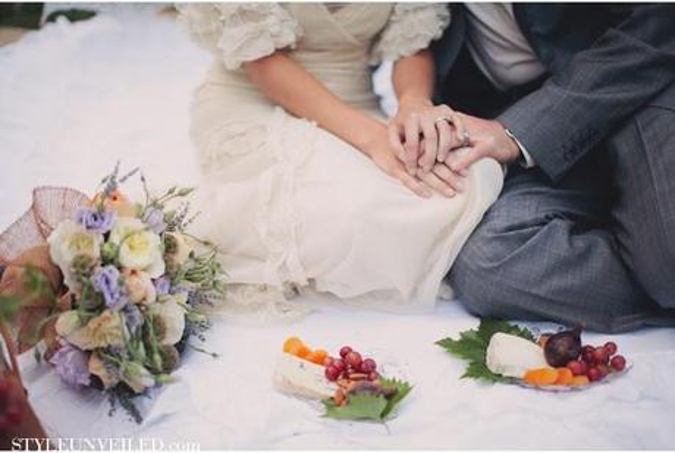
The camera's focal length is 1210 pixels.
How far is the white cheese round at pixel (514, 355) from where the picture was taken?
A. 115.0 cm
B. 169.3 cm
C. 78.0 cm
B. 169.3 cm
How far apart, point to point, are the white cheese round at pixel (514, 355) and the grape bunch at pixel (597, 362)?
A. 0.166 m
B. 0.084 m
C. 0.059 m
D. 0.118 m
D. 0.118 m
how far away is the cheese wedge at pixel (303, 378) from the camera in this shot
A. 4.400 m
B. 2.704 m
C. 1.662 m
C. 1.662 m
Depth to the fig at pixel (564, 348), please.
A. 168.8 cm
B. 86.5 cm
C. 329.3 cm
A. 168.8 cm
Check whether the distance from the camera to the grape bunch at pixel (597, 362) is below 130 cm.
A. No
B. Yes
A. No
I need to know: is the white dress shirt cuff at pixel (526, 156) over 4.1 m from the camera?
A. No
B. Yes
A. No
